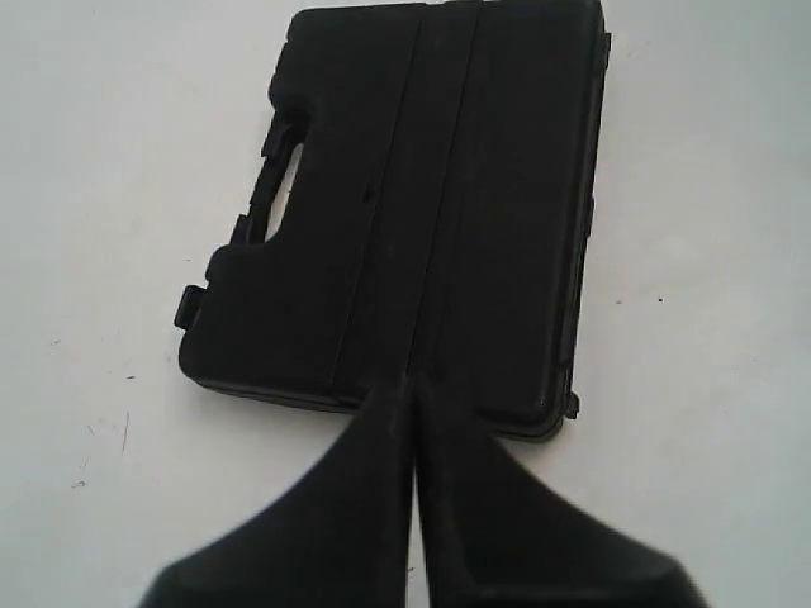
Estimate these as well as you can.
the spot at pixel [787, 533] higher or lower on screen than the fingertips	lower
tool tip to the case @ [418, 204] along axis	246mm
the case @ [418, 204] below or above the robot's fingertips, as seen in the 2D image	above
